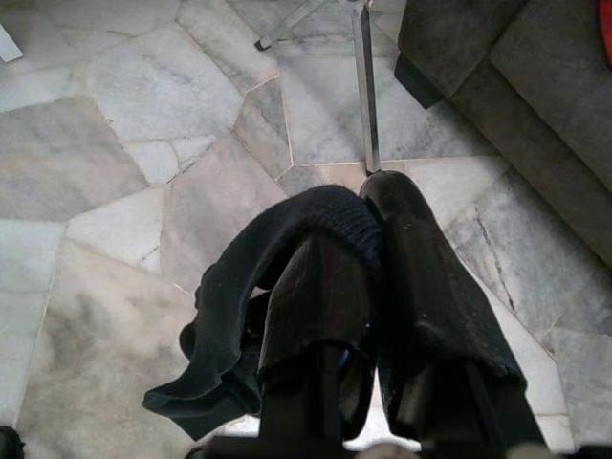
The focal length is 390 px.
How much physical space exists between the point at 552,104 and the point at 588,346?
1.653ft

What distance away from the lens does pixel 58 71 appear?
800 millimetres

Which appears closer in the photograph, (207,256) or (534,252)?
(207,256)

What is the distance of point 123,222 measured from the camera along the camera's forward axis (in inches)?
27.90

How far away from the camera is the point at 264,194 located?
0.768 meters

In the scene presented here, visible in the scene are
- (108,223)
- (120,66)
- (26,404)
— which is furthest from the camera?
(120,66)

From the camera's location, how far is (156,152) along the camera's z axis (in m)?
0.765

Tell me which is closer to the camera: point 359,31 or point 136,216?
point 359,31

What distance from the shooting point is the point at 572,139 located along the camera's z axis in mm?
620

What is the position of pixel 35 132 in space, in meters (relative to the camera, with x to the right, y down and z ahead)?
(-0.532, -0.181, 0.745)

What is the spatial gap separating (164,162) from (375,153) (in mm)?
416

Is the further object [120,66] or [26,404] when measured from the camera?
[120,66]

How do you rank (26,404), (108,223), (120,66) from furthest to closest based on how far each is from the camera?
(120,66) → (108,223) → (26,404)

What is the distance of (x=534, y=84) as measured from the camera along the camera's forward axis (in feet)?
2.020

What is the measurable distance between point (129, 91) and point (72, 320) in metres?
0.471

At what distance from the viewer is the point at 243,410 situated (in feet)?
0.561

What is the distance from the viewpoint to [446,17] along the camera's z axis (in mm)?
699

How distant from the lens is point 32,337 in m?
0.623

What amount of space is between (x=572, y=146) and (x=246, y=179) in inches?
22.72

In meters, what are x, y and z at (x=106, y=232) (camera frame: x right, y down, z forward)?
(-0.367, 0.014, 0.697)

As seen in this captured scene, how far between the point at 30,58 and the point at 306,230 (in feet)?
3.266

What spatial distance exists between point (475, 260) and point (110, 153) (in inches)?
30.22

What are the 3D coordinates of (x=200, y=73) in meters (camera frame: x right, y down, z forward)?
(-0.237, -0.334, 0.843)
